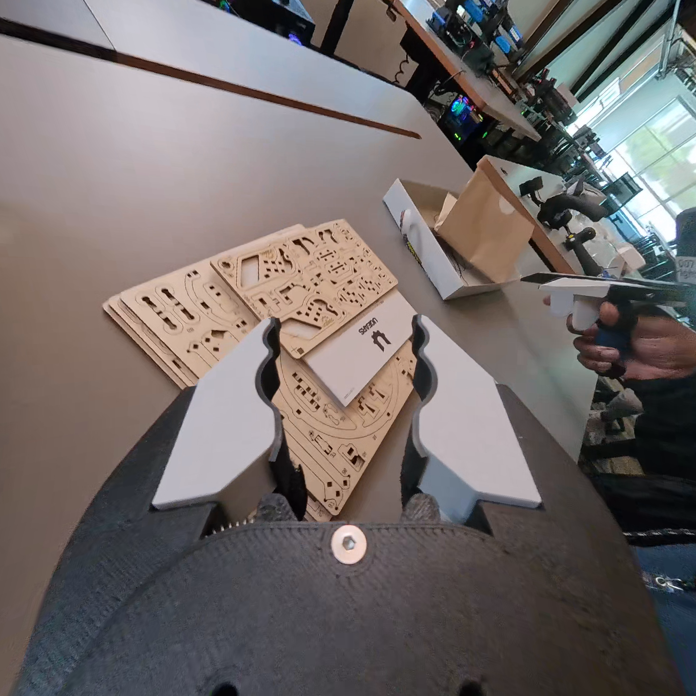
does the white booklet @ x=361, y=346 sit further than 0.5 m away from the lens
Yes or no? no
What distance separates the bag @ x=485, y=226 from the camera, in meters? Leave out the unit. 0.409
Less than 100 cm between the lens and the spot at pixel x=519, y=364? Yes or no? yes
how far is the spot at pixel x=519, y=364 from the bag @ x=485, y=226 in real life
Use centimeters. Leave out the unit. 19.8
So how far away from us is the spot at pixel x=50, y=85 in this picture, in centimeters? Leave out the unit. 21.2
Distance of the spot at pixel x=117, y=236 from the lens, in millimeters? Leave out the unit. 188
